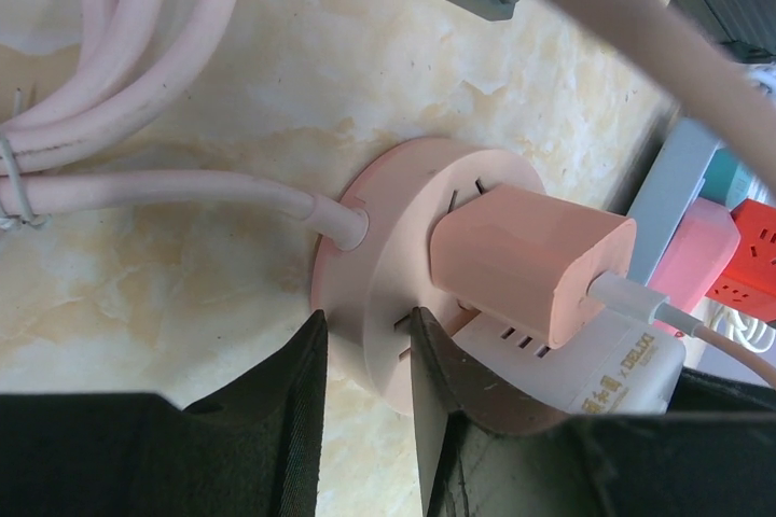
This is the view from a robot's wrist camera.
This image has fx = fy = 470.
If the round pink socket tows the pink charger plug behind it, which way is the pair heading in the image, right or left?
Left
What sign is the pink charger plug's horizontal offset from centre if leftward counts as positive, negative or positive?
Negative
